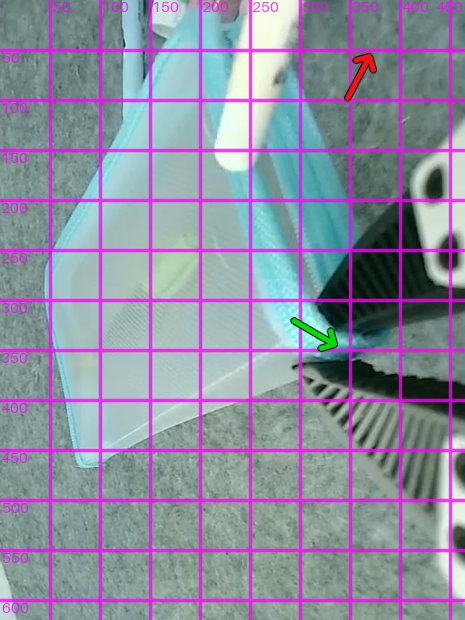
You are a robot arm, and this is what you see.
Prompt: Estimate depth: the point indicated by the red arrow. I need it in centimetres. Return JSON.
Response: {"value_cm": 17.6}

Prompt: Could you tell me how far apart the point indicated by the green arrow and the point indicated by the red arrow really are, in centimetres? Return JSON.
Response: {"value_cm": 13.0}

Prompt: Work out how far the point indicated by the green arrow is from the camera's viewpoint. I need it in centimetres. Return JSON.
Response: {"value_cm": 11.4}

